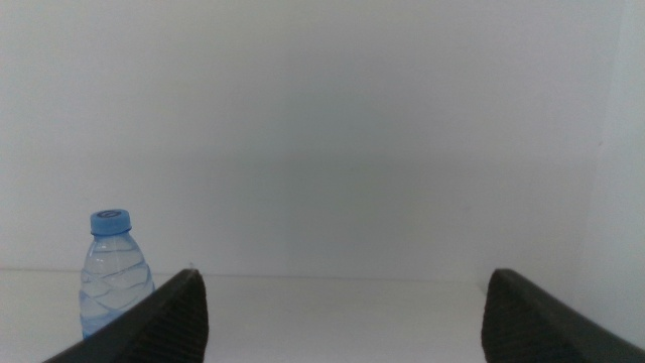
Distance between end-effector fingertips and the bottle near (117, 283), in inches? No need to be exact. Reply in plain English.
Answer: 13 in in a straight line.
